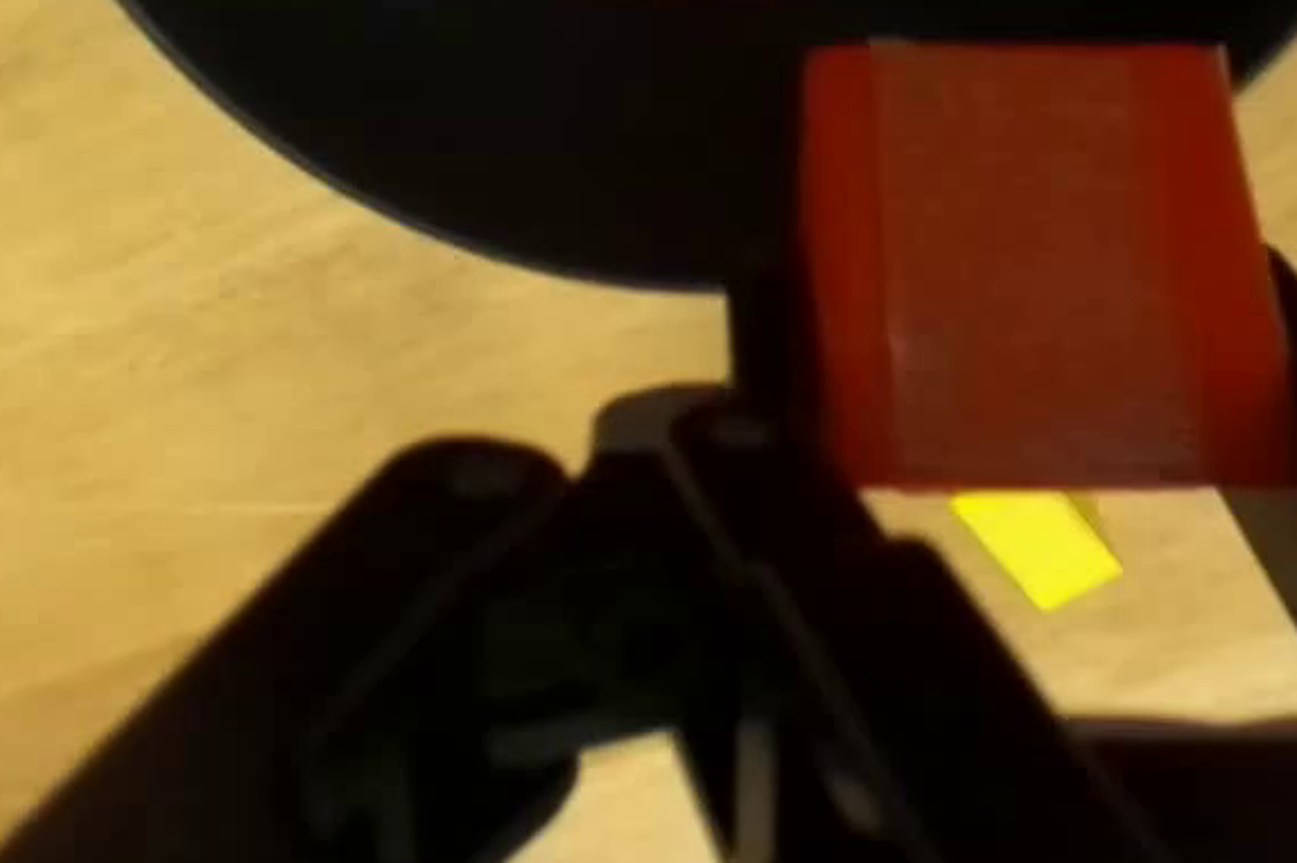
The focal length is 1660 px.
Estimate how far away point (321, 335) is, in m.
0.31
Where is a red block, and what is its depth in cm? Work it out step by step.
Pixel: (1051, 335)
Edges: (808, 269), (1267, 264)
Apparent size = √((1267 - 808)² + (269 - 264)²) = 459 px
Real size ≈ 4.0 cm
Distance from the camera = focal length · real size / apparent size = 1660 · 4.0 / 459 = 14.5 cm
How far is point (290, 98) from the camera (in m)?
0.21
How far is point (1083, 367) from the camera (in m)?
0.14
